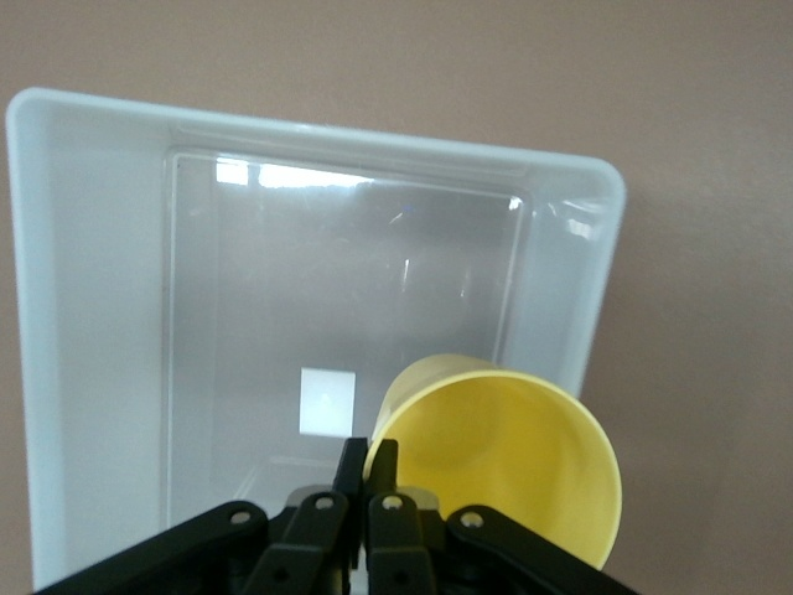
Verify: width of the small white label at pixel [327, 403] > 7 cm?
No.

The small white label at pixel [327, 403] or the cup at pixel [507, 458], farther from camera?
the small white label

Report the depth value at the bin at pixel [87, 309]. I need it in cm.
23.9 cm.

